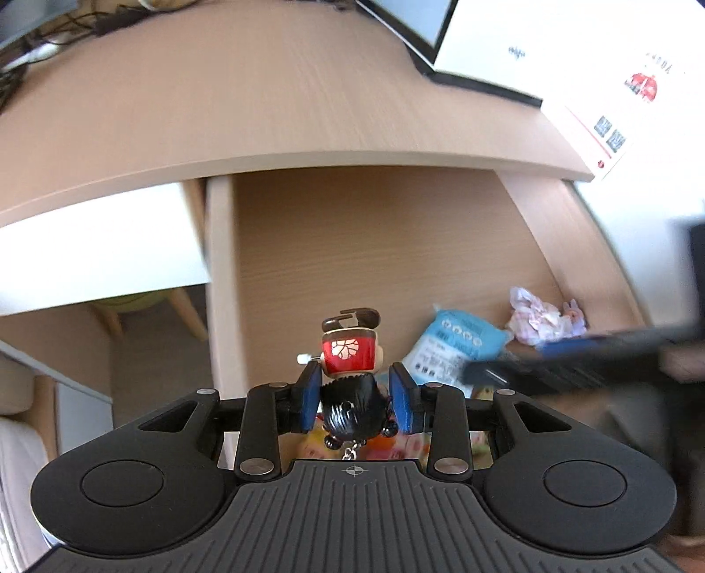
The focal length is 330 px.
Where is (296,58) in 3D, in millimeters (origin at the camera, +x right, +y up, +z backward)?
(-72, 279, -328)

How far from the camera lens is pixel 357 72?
1.101 ft

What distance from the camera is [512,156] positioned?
1.031 feet

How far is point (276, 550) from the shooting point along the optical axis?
0.124 feet

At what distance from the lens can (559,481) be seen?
0.05 metres

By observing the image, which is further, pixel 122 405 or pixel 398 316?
pixel 122 405

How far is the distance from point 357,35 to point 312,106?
0.27 m

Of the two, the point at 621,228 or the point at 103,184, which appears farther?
the point at 621,228

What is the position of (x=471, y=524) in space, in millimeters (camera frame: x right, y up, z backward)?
(20, -41, -42)

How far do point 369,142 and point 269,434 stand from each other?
25.5cm

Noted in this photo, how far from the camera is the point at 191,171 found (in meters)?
0.21

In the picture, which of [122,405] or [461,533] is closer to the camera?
[461,533]

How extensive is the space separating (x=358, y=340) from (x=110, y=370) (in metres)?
1.04

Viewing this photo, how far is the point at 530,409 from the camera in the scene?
0.08 meters

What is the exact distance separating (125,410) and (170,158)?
0.92 meters

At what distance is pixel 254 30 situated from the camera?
14.29 inches

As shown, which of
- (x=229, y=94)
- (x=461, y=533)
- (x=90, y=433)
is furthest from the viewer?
(x=90, y=433)

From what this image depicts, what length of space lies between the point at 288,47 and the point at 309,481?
460 mm

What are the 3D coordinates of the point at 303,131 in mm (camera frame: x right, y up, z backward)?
(-44, 132, -254)

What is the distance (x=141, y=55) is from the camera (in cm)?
28.7

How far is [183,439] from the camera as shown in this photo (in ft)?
0.21

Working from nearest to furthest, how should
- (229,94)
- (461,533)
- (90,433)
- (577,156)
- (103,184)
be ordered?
1. (461,533)
2. (103,184)
3. (229,94)
4. (577,156)
5. (90,433)

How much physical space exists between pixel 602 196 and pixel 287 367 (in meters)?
0.47
